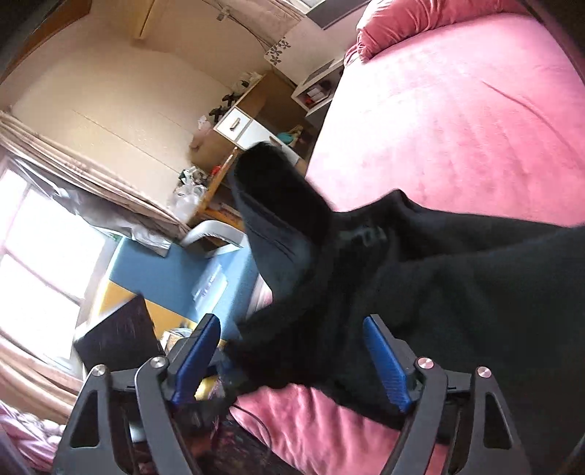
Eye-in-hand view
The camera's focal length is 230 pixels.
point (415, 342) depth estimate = 16.0 cm
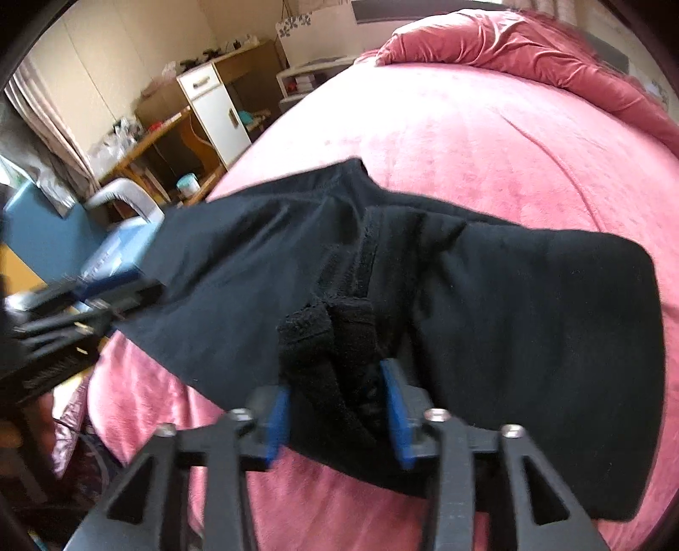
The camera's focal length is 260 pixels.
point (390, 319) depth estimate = 15.6 cm
